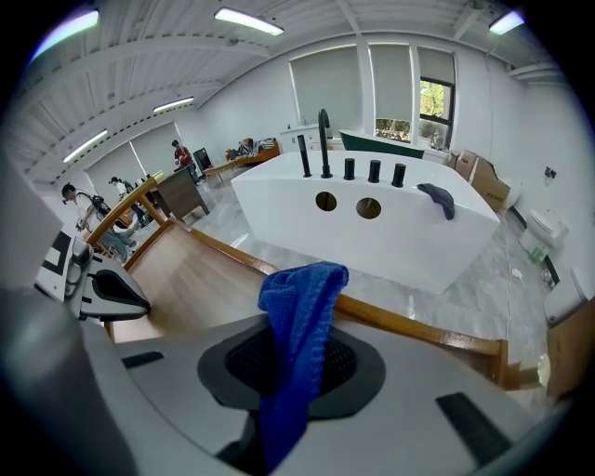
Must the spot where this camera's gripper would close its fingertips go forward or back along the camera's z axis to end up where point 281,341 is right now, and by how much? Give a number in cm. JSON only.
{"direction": "back", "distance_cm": 2.8}

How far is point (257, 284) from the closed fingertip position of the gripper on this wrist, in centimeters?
5.3

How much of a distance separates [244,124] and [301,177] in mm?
4405

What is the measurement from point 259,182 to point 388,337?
0.887m

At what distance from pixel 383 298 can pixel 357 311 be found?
0.821 meters

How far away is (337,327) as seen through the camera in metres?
0.074

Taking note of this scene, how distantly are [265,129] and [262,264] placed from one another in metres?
4.497

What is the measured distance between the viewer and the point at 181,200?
1.559 metres

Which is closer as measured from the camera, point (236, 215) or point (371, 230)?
point (371, 230)

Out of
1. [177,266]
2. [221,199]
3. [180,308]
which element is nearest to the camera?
[180,308]

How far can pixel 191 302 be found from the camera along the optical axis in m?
0.147

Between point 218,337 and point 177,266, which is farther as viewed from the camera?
point 177,266

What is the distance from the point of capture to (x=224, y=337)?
65mm

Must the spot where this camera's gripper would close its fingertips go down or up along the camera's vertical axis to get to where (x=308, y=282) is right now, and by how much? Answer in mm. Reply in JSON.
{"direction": "up", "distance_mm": 31}

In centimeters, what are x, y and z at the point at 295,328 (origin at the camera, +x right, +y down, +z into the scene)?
(0.1, 4.7, 7.4)

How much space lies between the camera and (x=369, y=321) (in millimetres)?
91

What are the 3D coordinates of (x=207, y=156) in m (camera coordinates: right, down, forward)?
(-3.235, -3.379, 4.300)

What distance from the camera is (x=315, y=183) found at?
2.057 ft

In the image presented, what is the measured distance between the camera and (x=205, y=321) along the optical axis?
128 mm

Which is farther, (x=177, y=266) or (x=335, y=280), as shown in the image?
(x=177, y=266)

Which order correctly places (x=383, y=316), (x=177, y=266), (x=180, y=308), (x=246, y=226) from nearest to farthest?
(x=383, y=316) < (x=180, y=308) < (x=177, y=266) < (x=246, y=226)

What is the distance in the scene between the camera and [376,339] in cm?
6.0

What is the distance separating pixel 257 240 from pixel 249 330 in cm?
124.4

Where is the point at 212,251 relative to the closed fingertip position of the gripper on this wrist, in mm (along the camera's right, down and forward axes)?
(-119, -45, 94)

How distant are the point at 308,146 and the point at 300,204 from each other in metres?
2.882

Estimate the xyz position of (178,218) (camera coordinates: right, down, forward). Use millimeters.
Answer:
(-1578, -377, 1592)

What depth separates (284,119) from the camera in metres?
2.835
